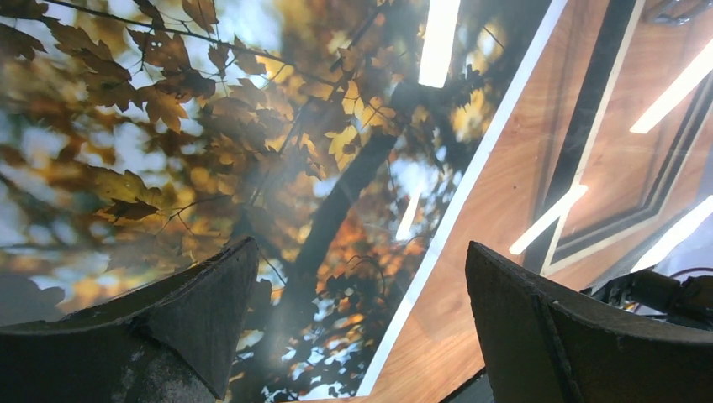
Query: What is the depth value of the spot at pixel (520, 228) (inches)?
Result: ~14.7 inches
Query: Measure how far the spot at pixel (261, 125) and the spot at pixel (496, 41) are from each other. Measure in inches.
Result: ~7.0 inches
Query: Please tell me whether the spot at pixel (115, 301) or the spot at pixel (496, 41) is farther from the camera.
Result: the spot at pixel (496, 41)
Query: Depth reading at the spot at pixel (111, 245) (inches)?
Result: ~6.1 inches
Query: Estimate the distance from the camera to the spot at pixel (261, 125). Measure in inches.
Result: ~6.9 inches
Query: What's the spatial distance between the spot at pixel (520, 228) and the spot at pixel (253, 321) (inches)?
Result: ~11.1 inches
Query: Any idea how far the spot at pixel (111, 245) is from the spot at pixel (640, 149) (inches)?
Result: ~24.4 inches
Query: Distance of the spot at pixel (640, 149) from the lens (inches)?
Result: ~20.0 inches
